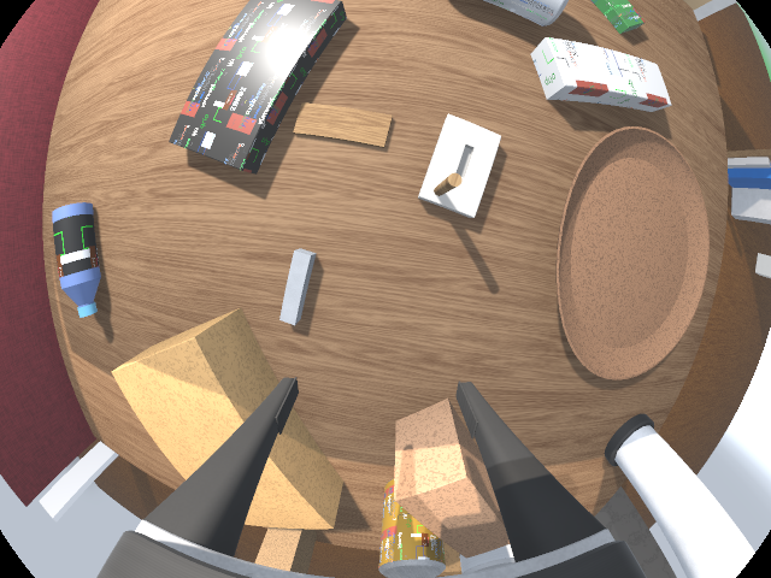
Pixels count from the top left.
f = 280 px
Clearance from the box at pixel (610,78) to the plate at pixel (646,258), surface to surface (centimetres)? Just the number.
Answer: 2.9
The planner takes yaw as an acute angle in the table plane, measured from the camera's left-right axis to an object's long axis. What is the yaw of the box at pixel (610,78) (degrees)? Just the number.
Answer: 12
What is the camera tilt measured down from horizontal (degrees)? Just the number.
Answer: 76
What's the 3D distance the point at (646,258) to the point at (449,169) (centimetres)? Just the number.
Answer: 23.3
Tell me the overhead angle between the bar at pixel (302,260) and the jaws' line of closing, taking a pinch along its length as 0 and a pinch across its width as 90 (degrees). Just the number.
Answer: 74
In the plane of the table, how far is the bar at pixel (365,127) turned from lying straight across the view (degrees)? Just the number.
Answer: 14
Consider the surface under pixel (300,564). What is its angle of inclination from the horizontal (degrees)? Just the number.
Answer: 90
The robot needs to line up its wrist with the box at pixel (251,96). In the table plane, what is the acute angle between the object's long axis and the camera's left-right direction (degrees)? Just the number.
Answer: 64
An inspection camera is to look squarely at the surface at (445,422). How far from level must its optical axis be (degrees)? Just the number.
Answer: 0
